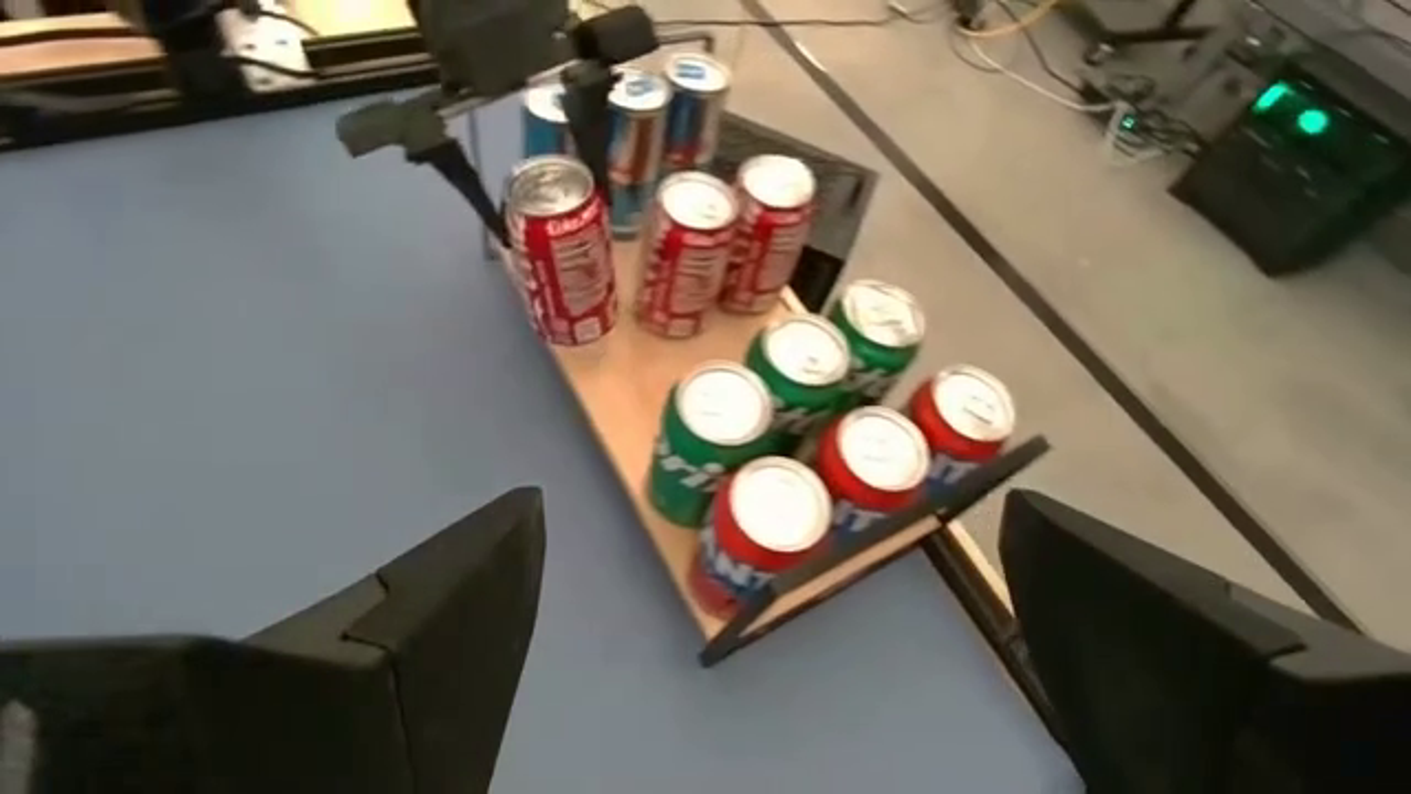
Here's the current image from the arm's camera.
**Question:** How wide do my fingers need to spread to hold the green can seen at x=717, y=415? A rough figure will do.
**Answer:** I'd say 2 inches.

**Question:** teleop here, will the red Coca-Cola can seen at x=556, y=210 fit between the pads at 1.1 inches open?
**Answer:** No

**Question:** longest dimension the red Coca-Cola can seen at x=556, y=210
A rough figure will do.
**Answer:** Maybe 5 inches.

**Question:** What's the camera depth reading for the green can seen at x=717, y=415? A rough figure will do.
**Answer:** Depth: 16 inches.

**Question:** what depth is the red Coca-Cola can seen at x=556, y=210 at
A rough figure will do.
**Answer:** Somewhere near 17 inches.

